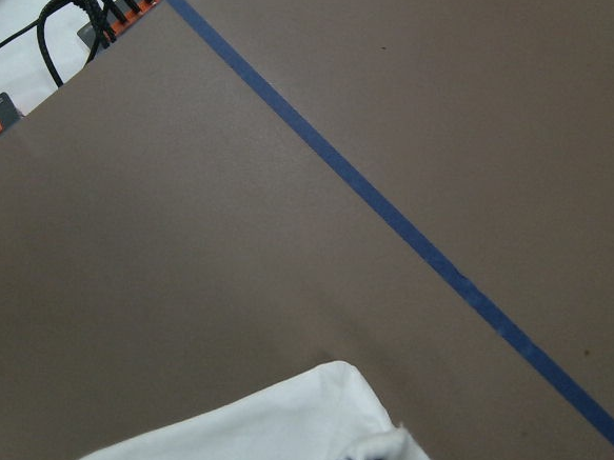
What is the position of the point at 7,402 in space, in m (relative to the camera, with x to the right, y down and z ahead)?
(-0.172, 0.099, 0.283)

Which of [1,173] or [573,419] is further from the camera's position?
[1,173]

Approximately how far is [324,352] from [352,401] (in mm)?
33

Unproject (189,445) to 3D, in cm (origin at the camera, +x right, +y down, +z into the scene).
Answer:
(-6.3, 11.6, 26.4)

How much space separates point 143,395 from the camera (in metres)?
0.276

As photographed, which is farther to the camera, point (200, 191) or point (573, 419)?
point (200, 191)

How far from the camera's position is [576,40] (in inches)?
11.92

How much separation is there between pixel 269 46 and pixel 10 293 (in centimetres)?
22.6

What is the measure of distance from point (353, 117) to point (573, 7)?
16.0 centimetres

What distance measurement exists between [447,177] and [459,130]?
3.2cm

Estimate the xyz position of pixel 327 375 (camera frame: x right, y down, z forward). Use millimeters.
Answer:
(11, 76, 256)

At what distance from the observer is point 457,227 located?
0.281m

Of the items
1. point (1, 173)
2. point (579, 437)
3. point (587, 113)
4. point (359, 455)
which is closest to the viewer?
point (359, 455)

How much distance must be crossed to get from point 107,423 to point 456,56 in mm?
303

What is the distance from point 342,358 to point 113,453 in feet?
0.441

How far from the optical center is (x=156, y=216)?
0.996ft

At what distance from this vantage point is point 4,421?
0.920 ft

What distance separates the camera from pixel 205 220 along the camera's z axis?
299 mm

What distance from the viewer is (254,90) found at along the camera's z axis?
0.319 metres

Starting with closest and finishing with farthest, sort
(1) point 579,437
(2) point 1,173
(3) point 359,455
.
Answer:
(3) point 359,455 < (1) point 579,437 < (2) point 1,173

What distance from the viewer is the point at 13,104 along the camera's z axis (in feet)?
1.429

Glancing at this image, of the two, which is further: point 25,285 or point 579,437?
point 25,285

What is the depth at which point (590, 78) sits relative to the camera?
0.295 meters
